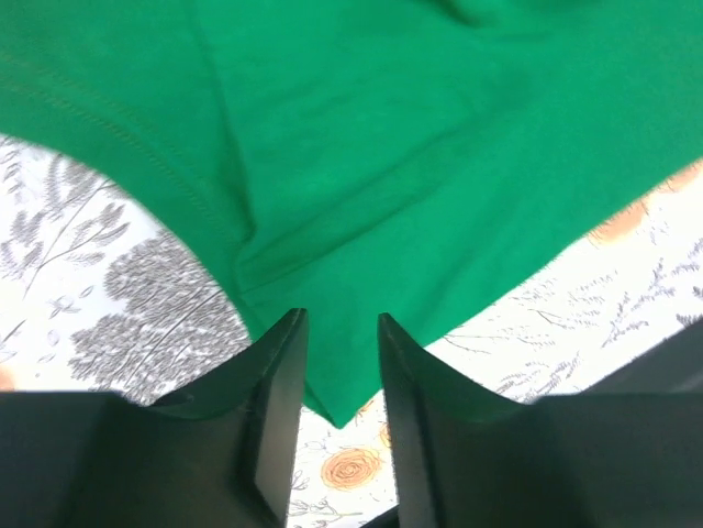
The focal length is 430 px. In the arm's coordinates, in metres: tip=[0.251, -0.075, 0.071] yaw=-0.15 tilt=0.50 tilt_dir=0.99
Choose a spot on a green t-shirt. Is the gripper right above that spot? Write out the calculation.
Green t-shirt: at (417, 165)
Going straight down, the gripper lands at: (315, 262)
Offset right in the picture ≈ 0.045 m
Offset up in the picture ≈ 0.042 m
Picture right, in the arm's axes = (cos(yaw), sin(yaw)) = (cos(-0.15), sin(-0.15)) = (0.989, -0.149)
Picture up, in the arm's axes = (-sin(yaw), cos(yaw)) = (0.149, 0.989)
Move = offset right · picture right + offset up · picture up = 0.045 · (0.989, -0.149) + 0.042 · (0.149, 0.989) = (0.051, 0.035) m
New position = tip + move = (0.251, -0.075) + (0.051, 0.035) = (0.302, -0.040) m
Distance to move = √(0.051² + 0.035²) = 0.062 m
Lined up (within 0.02 m)? 0.062 ≥ 0.02, so no
